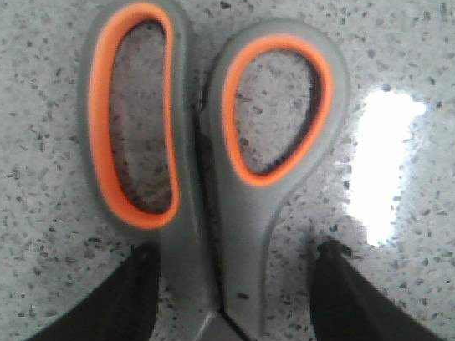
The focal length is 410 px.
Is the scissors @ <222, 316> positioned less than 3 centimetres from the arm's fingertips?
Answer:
Yes.
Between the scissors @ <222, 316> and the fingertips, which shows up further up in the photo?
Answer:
The fingertips.
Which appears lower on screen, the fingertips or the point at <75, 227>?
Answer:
The fingertips.
